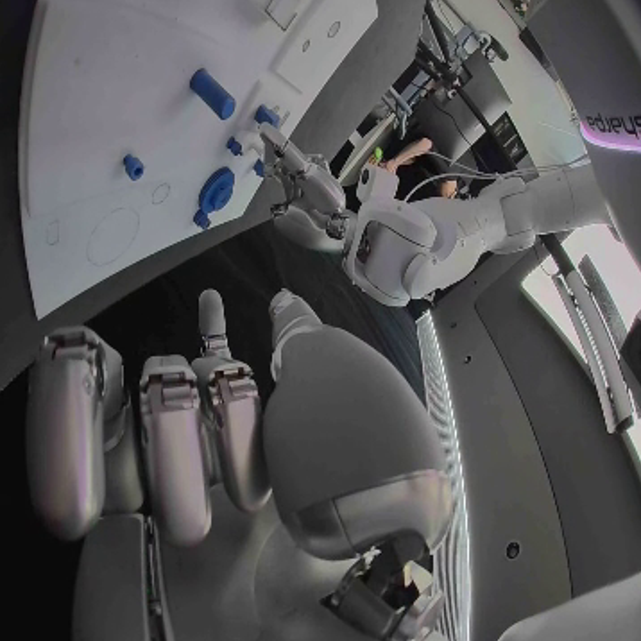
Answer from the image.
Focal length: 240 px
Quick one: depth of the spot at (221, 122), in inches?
~8.1 inches
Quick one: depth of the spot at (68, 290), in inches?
~5.8 inches
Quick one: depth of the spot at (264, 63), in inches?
~7.5 inches
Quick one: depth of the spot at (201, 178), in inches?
~9.8 inches
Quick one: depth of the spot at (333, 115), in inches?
~18.7 inches
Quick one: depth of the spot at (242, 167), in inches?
~12.6 inches
